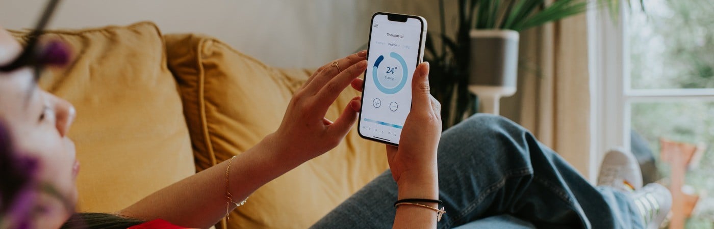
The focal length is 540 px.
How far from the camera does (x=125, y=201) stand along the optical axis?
766 mm

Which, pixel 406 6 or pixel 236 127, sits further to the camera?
pixel 406 6

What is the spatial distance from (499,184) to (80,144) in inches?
26.6

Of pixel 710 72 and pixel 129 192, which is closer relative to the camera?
pixel 129 192

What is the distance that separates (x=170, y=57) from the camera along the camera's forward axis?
3.63 feet

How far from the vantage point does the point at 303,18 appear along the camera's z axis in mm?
1883

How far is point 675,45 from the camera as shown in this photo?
6.74 ft

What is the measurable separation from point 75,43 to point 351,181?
2.12ft

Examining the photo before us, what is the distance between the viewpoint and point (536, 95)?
2219 mm

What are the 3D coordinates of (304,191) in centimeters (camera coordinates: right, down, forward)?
(-10, 15, 105)

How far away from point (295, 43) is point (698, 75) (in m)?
1.51

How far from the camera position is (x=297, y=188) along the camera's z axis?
104 cm

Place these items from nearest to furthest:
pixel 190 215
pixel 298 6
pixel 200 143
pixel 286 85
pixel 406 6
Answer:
1. pixel 190 215
2. pixel 200 143
3. pixel 286 85
4. pixel 298 6
5. pixel 406 6

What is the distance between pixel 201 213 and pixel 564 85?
5.57 ft

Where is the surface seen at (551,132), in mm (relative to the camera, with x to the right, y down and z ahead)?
(778, 70, 2146)

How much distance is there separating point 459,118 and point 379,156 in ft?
2.50

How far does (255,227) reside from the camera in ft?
3.16

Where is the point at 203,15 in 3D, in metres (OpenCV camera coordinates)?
(-0.43, -0.28, 1.50)

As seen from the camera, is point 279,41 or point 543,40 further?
point 543,40

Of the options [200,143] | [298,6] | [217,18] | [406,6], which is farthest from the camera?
[406,6]

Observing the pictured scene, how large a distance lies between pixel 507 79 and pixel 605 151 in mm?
668

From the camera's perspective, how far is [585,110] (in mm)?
2025

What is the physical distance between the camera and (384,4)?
2240 mm
